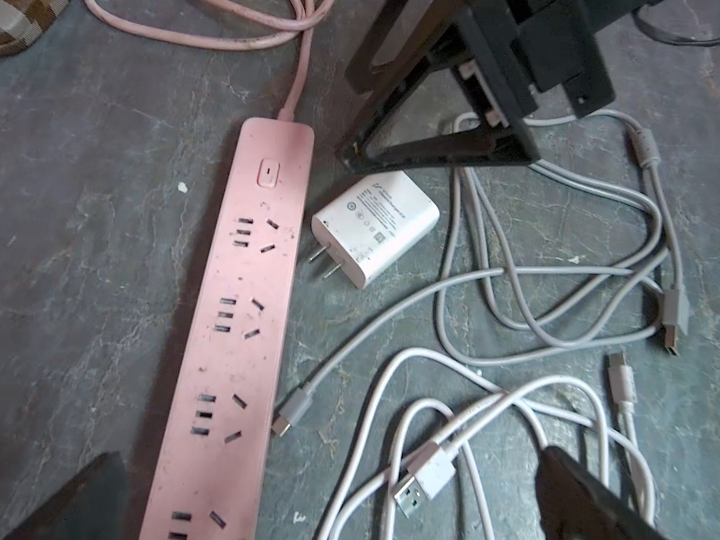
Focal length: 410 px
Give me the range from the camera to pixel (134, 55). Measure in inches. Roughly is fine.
11 in
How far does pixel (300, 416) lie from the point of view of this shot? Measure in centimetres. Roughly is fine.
21 cm
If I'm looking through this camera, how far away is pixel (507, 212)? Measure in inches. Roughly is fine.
11 in
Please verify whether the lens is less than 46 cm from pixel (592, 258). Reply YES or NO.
YES
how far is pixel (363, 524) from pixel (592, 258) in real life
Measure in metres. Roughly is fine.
0.20 m
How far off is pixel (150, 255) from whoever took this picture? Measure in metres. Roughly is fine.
0.23 m
